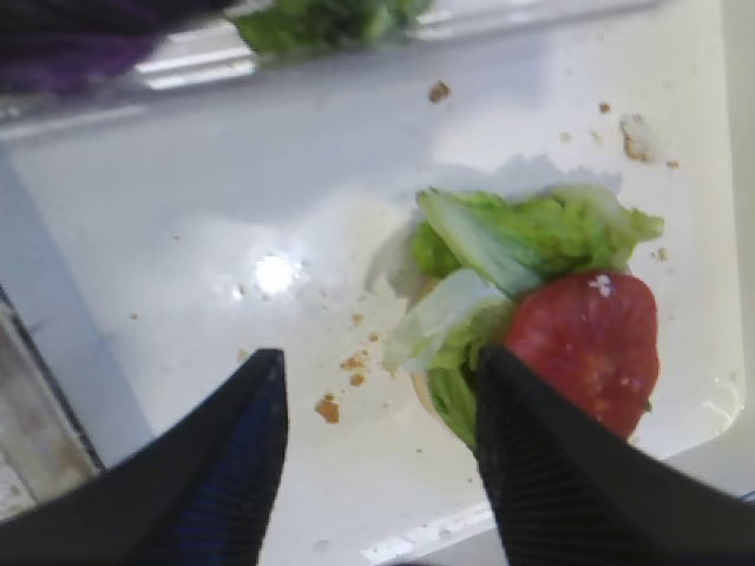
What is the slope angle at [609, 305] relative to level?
21°
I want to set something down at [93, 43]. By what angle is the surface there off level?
10°
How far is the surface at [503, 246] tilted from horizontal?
43°
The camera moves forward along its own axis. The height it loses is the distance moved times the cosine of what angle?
24°
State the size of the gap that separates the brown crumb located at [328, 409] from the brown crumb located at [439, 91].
11.0 centimeters
